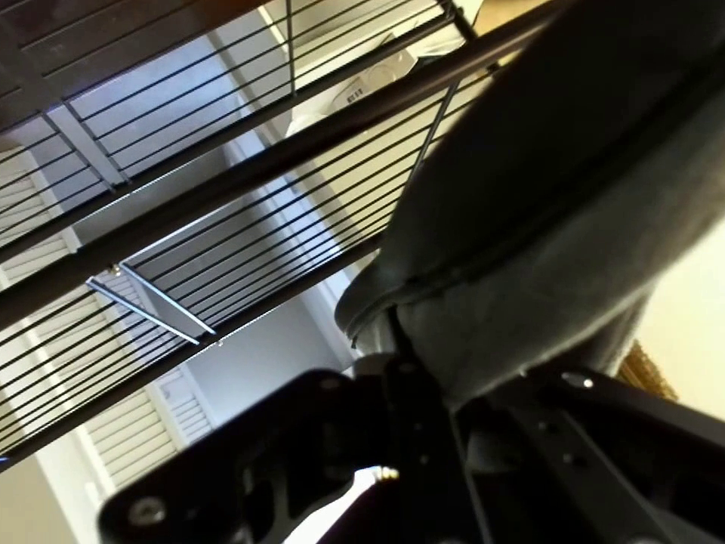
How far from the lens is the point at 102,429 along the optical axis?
148.3cm

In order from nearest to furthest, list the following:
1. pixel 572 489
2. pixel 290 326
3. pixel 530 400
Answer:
pixel 572 489 → pixel 530 400 → pixel 290 326

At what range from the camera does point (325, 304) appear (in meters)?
2.522

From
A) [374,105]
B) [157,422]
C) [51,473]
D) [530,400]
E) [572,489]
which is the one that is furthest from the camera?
[157,422]

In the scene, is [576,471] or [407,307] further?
[407,307]

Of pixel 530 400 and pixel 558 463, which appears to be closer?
pixel 558 463

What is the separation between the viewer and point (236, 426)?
10.3cm

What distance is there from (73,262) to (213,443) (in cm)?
16.4

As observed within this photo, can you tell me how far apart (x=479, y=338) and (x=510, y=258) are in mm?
19

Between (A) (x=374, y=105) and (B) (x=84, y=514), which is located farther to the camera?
(B) (x=84, y=514)

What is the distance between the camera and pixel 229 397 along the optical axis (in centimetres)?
272.9

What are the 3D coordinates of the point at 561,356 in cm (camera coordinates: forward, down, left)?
(12.9, 1.9, -4.5)

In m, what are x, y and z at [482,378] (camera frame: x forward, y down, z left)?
(0.124, 0.024, -0.026)

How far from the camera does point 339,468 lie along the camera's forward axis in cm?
12.3

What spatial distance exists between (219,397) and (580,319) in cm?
278.5

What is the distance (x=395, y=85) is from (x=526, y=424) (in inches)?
8.21

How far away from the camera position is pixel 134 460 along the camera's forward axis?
1479 millimetres

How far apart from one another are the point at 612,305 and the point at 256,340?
285.3cm

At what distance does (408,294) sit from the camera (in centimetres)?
12.5

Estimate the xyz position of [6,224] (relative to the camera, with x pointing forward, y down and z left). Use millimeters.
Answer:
(1579, -144, 1066)

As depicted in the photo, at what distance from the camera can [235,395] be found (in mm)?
2740

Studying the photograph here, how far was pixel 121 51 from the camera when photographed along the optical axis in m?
0.569
